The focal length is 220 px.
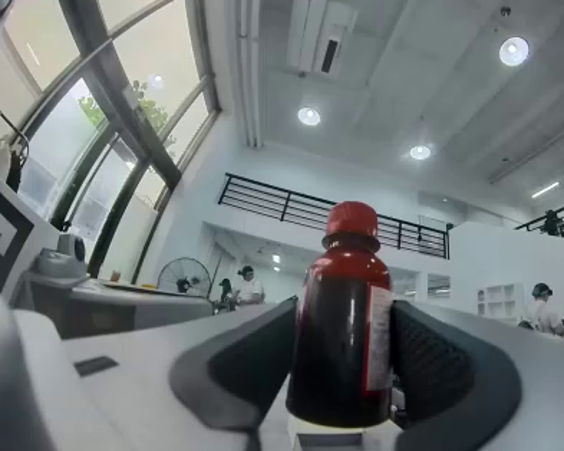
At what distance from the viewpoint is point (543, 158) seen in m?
3.138

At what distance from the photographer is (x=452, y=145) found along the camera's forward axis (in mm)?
4544

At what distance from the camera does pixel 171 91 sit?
113.22 inches

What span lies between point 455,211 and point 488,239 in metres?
3.139

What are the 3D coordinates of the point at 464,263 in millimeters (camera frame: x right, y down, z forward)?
(4098, 1040, 3856)

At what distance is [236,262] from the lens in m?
8.535

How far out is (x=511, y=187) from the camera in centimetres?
469.3

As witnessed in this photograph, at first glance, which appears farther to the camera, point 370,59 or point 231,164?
point 231,164

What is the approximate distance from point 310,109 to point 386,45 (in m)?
2.082

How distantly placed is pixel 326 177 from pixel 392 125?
7.671 feet

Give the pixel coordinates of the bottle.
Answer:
(340, 325)

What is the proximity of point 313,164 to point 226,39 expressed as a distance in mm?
3524

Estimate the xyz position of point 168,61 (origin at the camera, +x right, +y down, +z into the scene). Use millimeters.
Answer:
(-1730, -2168, 2507)

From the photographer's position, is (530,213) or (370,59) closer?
(370,59)

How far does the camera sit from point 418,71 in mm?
3247

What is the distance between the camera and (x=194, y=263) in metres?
3.481

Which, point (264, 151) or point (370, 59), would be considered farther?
point (264, 151)

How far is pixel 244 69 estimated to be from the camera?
3.545 meters
